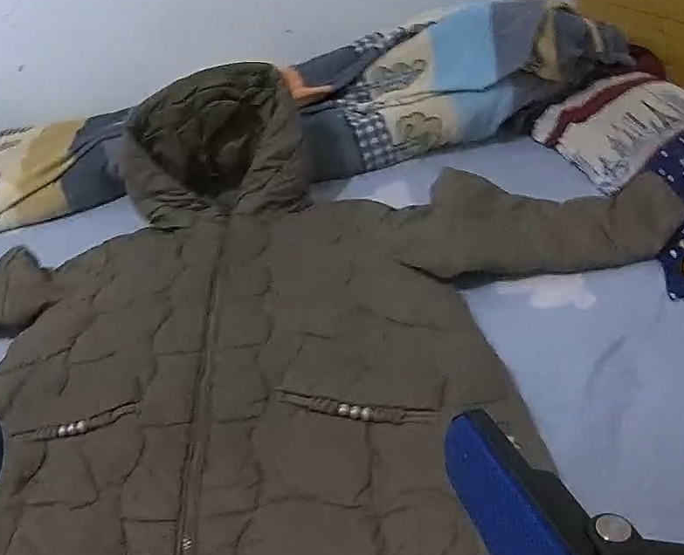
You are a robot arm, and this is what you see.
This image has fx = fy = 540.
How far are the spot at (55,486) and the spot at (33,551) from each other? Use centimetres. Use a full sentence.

Between the spot at (55,486) and the spot at (33,551), the distance is 6.8 cm.

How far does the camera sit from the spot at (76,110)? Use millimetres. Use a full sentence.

The camera sees the spot at (76,110) at a depth of 1274 mm.

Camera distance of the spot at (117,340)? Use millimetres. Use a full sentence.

The spot at (117,340) lies at roughly 533 mm from the camera.

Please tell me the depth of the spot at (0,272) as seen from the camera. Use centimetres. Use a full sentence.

Relative to the camera, the spot at (0,272) sits at a depth of 63.5 cm.

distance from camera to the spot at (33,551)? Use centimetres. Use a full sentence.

The z-distance from the camera to the spot at (33,551) is 31.4 cm.

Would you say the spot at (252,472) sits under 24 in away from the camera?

Yep

